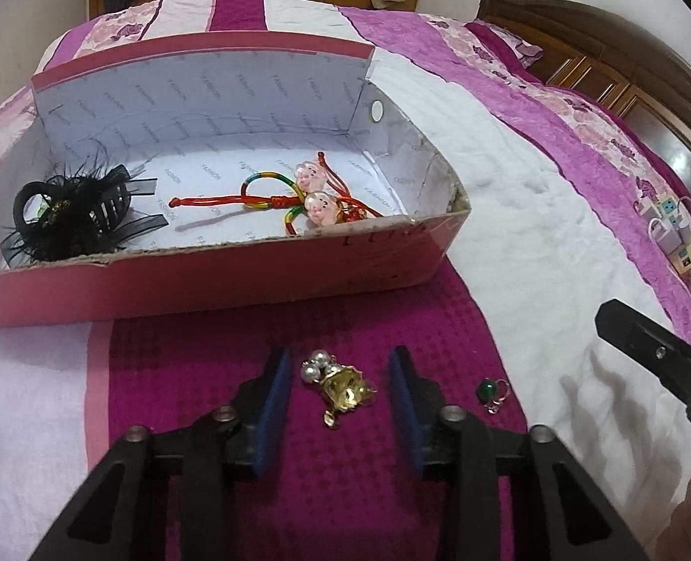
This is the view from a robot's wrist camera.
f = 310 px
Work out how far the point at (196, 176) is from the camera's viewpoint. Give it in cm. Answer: Around 17.0 cm.
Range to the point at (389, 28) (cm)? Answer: Around 77.1 cm.
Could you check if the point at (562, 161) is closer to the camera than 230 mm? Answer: No.
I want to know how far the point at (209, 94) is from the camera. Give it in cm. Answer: Around 17.6 cm.
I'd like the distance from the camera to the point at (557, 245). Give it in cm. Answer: Around 20.2 cm.
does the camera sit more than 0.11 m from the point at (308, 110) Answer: Yes.
